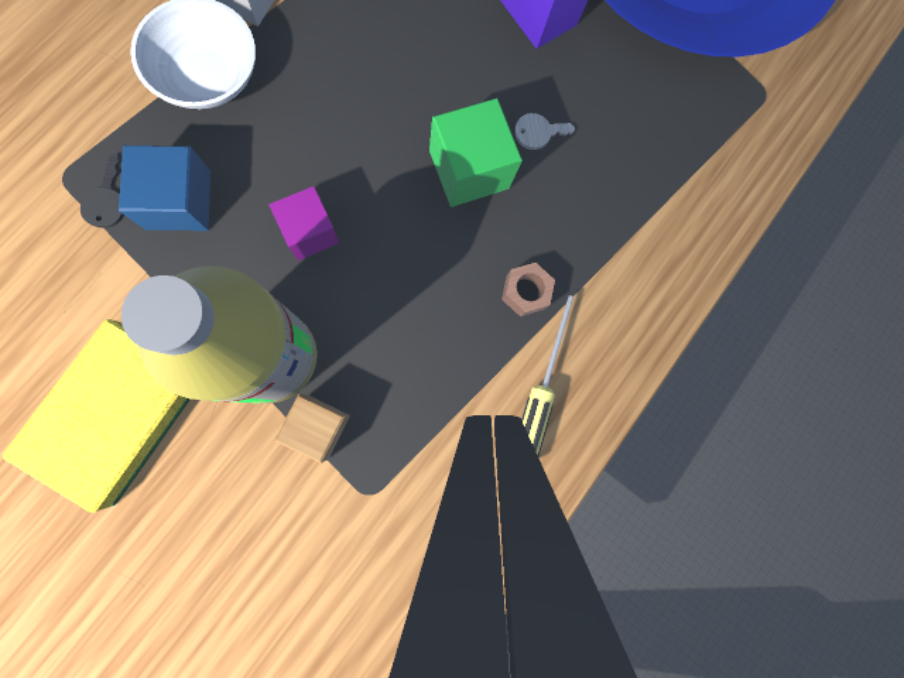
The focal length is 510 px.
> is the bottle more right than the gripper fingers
No.
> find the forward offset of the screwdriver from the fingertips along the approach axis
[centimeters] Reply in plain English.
Roughly 14.8 centimetres ahead of the tips.
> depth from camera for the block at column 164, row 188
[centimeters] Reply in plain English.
I'd estimate 32.7 centimetres.
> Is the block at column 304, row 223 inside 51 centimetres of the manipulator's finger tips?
Yes.
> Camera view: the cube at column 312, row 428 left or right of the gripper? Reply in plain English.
Should be left.
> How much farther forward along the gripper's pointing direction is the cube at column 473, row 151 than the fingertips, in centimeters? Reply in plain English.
About 24.6 centimetres along the axis.
